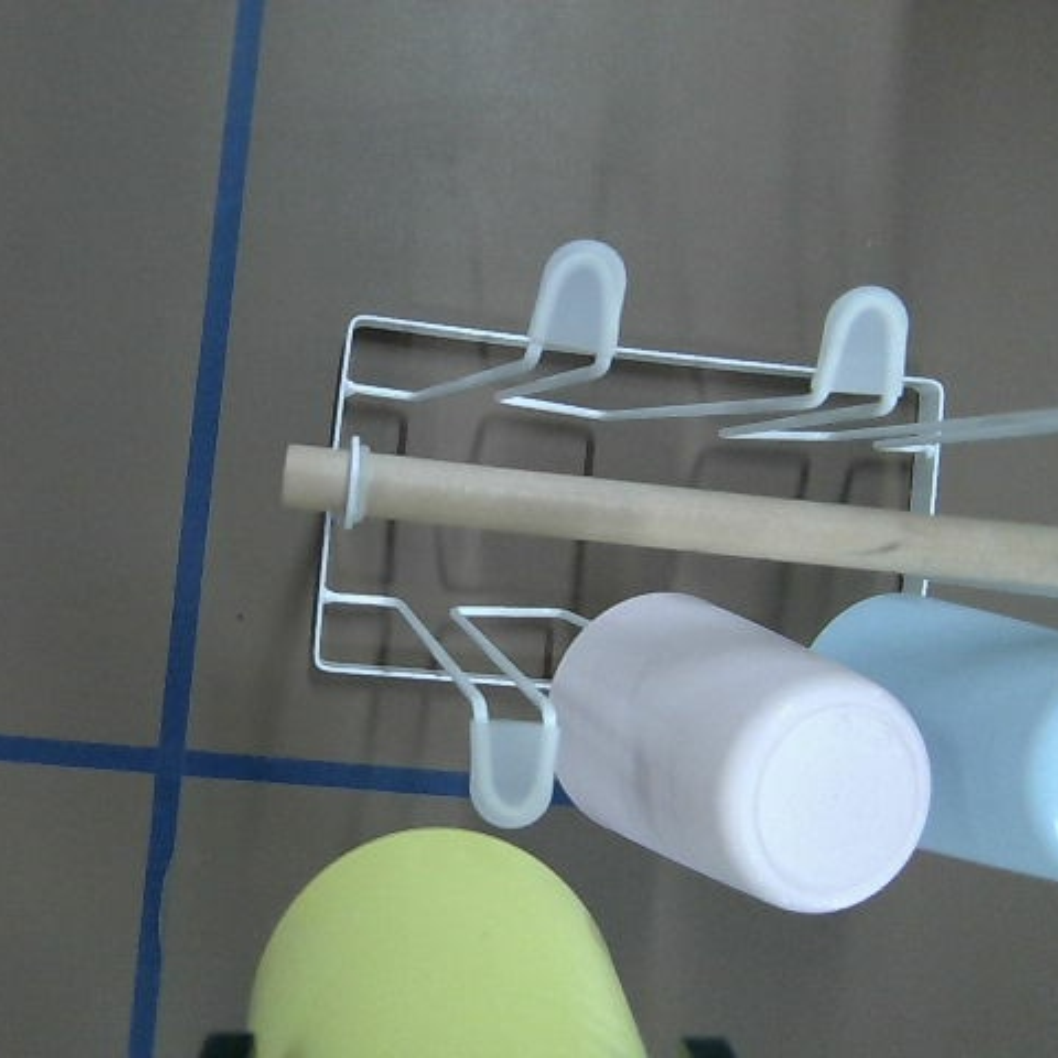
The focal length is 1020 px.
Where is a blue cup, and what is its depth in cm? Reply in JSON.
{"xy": [986, 682], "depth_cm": 25.4}
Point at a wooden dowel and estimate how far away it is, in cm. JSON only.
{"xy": [408, 490], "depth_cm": 21.5}
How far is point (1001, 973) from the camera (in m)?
0.404
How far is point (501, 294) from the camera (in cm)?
39.1
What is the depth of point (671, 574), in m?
0.393
